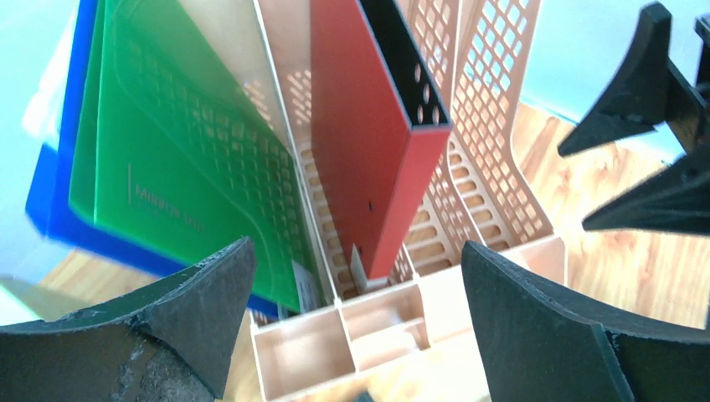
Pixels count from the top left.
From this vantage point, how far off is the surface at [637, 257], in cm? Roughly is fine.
46
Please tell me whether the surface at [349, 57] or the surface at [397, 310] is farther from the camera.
surface at [397, 310]
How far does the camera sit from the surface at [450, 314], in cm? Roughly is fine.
40
